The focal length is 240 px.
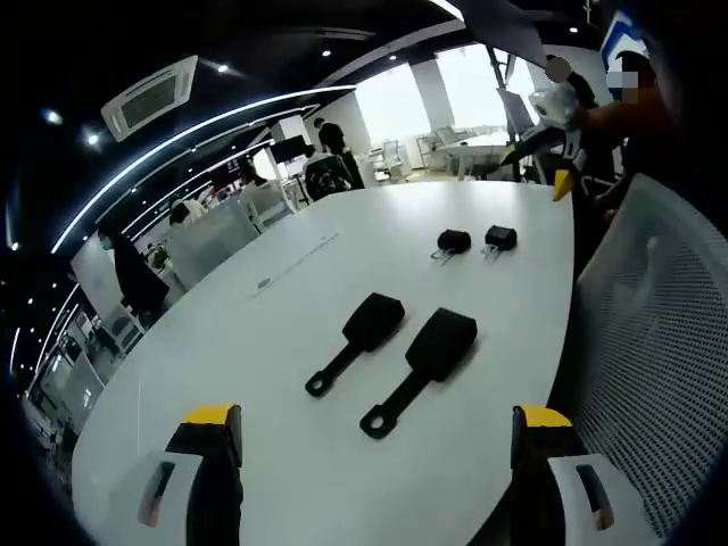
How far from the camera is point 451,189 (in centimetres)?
70.2

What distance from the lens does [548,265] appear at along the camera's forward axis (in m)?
0.294

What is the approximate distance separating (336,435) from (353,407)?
35 millimetres

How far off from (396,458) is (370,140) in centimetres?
536.6

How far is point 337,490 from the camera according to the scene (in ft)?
0.512

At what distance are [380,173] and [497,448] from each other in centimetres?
445.8

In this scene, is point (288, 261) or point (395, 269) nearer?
point (395, 269)

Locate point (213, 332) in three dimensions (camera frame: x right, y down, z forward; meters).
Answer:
(-0.359, 0.094, 0.440)

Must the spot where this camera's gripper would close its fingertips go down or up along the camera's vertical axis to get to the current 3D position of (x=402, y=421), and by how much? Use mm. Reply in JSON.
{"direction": "down", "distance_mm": 64}

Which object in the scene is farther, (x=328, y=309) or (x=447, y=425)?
(x=328, y=309)

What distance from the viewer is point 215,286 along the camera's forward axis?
68.5 centimetres

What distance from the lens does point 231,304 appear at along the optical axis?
0.523 metres

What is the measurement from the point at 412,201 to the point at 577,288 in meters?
0.542

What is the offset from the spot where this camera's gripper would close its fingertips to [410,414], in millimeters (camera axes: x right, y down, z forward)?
(29, 58, 88)

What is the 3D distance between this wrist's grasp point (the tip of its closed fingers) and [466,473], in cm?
11.5

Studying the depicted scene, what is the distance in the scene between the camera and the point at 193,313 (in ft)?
1.888

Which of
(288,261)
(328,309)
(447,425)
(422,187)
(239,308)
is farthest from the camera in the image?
(422,187)

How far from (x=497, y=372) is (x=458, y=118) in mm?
4476

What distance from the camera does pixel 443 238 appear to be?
1.325 ft

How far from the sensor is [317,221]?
84.4 centimetres

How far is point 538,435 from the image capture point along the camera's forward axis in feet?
0.205

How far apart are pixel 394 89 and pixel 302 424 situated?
5.165m

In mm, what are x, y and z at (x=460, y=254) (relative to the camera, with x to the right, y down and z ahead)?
(143, -61, 389)

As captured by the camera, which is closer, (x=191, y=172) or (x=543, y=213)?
(x=543, y=213)

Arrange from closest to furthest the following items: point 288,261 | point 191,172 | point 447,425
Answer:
point 447,425
point 288,261
point 191,172

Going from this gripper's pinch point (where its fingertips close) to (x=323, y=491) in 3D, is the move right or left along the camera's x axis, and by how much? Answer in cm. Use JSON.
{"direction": "left", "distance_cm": 5.0}

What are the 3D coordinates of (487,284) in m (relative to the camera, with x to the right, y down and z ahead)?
(0.155, -0.007, 0.309)
